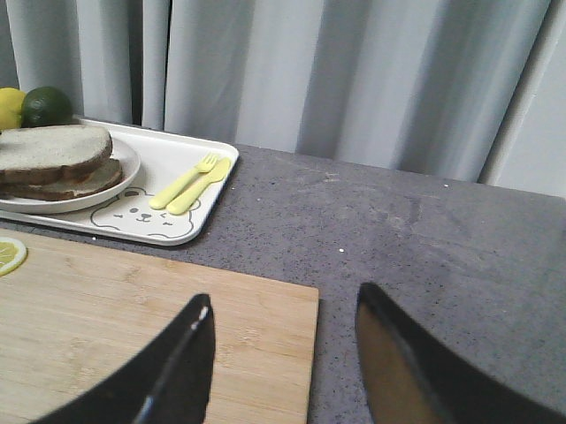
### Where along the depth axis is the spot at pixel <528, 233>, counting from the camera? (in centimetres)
About 59 cm.

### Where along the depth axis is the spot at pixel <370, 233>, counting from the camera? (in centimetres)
About 54 cm.

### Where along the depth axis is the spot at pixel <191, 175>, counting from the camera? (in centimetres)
About 59 cm.

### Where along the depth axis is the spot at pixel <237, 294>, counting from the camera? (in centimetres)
About 39 cm.

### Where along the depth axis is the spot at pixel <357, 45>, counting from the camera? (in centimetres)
About 66 cm.

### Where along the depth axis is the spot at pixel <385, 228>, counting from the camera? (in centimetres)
About 55 cm.

